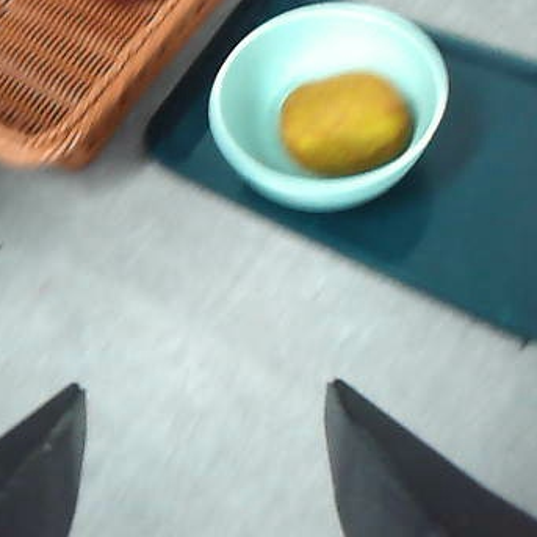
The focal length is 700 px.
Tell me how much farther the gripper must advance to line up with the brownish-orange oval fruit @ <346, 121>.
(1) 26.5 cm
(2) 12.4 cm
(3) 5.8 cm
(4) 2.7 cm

1

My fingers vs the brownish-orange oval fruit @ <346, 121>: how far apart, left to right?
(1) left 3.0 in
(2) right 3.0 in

2

